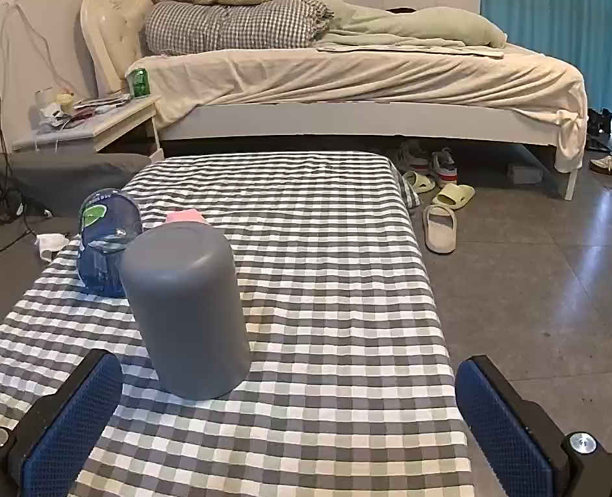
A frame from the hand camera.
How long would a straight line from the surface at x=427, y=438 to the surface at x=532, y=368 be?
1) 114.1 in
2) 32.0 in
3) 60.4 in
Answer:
2
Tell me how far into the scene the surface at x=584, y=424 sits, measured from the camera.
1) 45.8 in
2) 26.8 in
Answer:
2
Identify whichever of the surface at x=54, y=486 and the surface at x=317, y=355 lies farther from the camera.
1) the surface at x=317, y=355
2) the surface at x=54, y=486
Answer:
1
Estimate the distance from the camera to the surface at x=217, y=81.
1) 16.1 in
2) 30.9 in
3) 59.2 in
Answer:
3
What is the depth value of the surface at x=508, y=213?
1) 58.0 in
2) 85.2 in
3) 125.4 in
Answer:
1
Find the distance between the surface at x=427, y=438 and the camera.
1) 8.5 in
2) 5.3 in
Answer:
1
